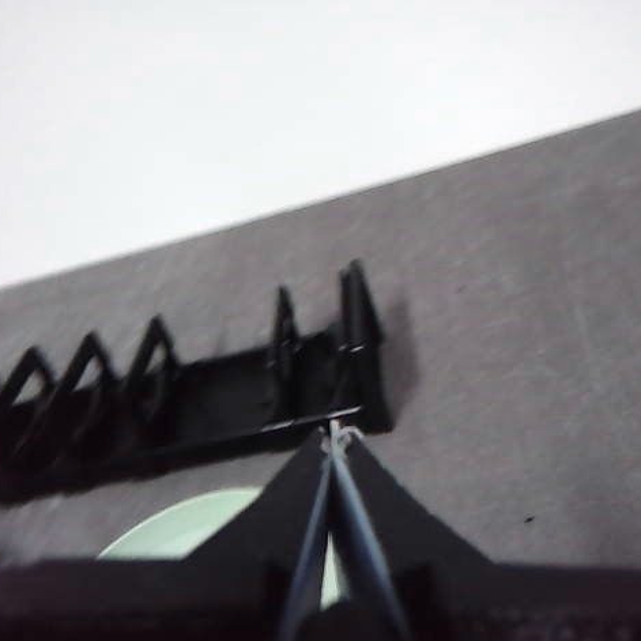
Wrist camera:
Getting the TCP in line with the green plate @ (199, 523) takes 90 millimetres to the left and 189 millimetres down.
